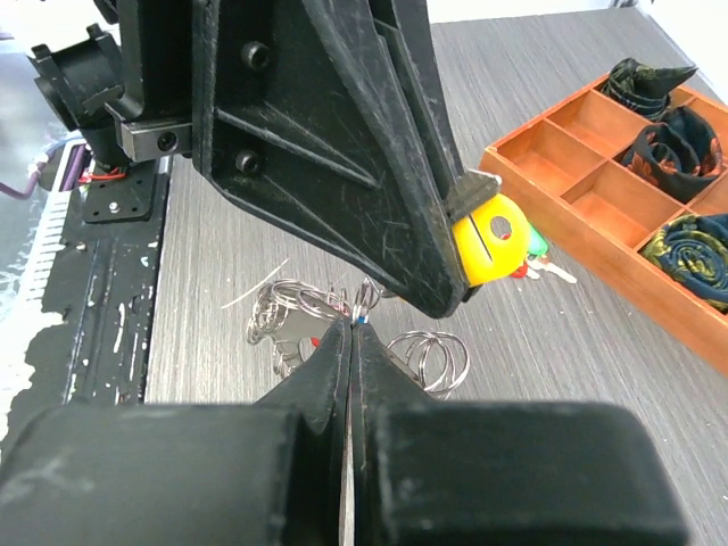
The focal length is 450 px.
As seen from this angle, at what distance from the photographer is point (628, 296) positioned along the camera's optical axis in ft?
1.358

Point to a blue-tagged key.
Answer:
[362, 317]

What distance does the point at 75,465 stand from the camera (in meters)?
0.032

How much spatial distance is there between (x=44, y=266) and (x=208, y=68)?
1.413ft

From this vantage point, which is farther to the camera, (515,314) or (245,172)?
(515,314)

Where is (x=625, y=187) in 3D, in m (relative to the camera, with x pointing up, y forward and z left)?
(0.093, 0.452, -0.273)

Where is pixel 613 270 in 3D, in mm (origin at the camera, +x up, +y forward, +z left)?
(7, 411, -237)

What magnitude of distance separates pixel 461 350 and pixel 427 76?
31.4 cm

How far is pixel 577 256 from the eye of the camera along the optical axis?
439 millimetres

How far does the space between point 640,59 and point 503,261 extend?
717 millimetres

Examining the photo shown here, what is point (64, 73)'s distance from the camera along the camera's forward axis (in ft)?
1.275

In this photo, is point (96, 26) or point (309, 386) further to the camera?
point (96, 26)

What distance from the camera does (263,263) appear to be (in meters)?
0.444

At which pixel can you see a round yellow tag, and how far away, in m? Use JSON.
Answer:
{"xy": [491, 238], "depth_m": 0.103}

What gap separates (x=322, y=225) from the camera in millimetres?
127

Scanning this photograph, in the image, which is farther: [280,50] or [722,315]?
[722,315]

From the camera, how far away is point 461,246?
0.108 meters

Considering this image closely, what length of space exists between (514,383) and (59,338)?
403 mm

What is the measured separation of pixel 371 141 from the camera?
0.346 ft
